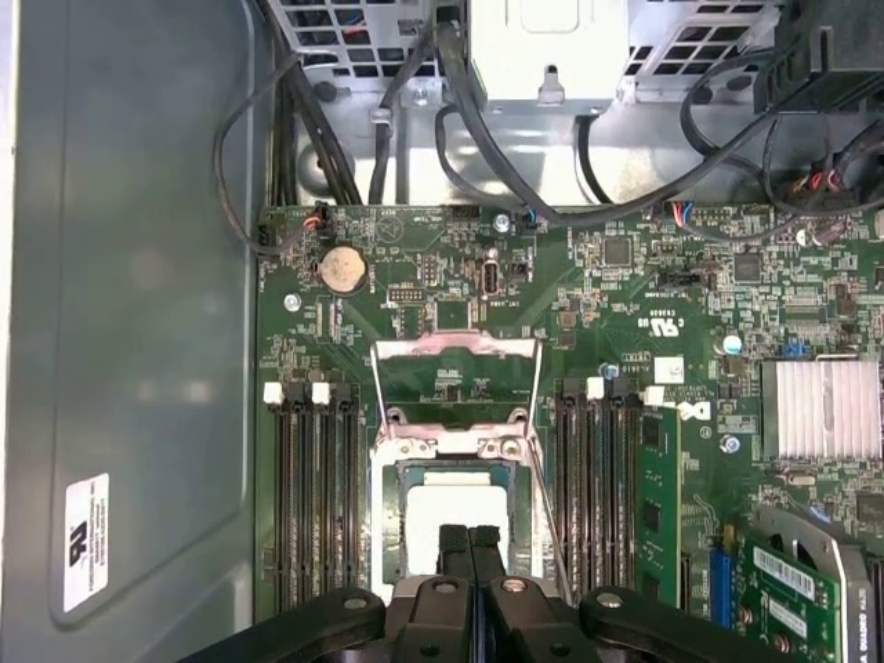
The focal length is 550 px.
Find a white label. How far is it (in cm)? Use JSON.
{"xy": [87, 496], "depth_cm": 13.6}
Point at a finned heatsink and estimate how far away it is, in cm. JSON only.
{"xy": [821, 404], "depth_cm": 23.2}
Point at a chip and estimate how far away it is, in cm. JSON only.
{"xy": [618, 252], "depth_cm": 24.5}
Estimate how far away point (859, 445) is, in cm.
23.2
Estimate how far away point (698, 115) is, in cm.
26.1
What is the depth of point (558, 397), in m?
0.24
